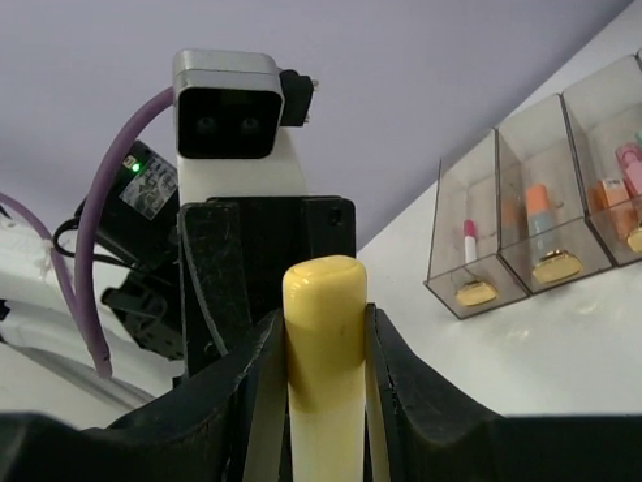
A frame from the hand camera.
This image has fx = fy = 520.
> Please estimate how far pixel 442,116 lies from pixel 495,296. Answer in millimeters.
347
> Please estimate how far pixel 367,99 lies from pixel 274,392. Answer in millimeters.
635
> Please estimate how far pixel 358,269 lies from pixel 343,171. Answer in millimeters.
606
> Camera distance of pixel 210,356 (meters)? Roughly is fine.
0.21
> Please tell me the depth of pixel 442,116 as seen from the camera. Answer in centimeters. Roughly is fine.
73
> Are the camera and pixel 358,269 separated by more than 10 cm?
Yes
